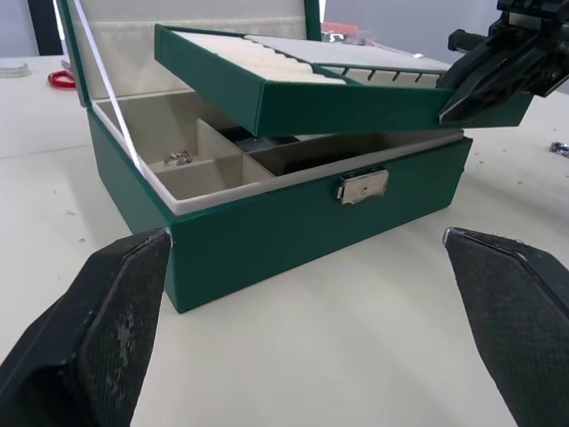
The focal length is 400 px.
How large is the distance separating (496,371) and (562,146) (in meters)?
0.463

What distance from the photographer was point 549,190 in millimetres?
364

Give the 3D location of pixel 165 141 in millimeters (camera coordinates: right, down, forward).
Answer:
(-99, -61, 327)

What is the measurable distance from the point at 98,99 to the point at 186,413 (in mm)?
236

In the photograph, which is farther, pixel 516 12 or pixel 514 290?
pixel 516 12

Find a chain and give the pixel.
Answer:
(179,158)

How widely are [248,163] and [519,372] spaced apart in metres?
0.227

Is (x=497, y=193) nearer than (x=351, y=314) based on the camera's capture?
No

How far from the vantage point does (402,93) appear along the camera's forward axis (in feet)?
0.673

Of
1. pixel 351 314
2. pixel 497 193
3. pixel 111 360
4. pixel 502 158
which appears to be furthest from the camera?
pixel 502 158

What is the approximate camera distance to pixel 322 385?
0.580 feet

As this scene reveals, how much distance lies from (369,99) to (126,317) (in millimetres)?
161

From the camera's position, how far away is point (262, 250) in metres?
0.215

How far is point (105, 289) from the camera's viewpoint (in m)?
0.066

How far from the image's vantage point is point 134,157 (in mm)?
209

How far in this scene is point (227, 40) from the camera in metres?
0.302

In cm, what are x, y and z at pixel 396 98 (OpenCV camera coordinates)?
(5.8, -5.9, 20.5)

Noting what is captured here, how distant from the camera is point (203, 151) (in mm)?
336
